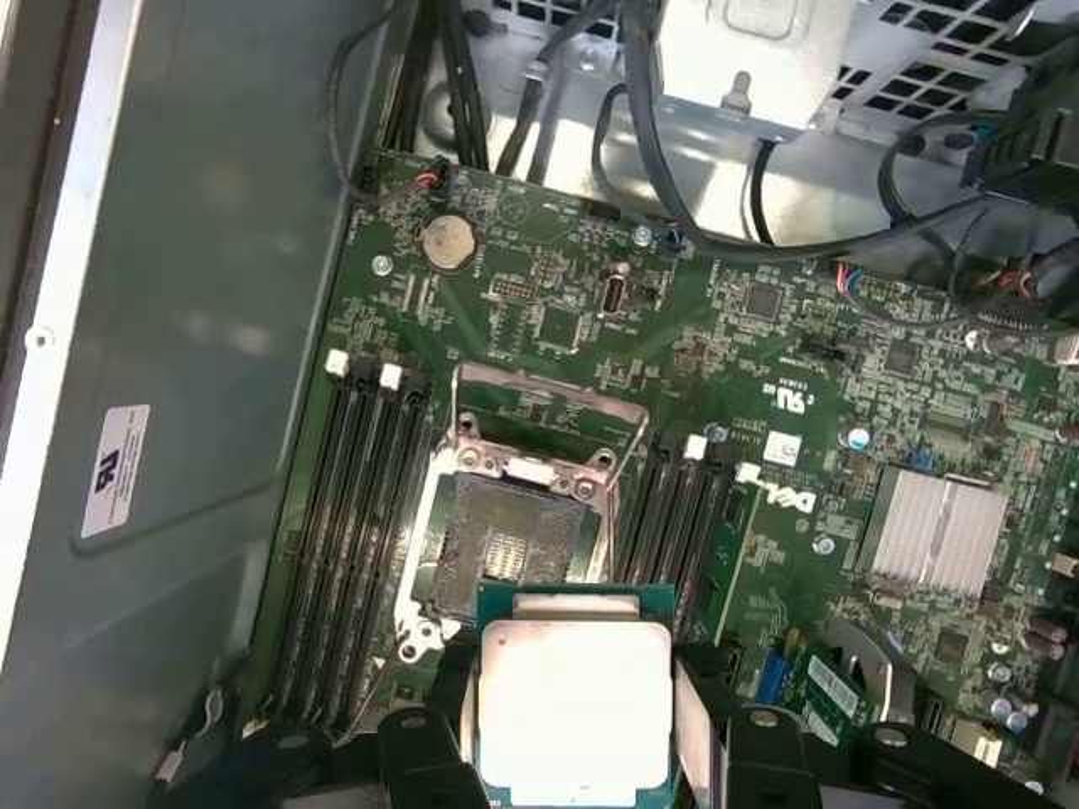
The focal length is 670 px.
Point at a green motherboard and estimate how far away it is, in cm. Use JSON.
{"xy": [830, 412], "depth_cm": 26.2}
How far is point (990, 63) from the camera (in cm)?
21.5
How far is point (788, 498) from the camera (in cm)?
26.4
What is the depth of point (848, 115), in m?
0.269
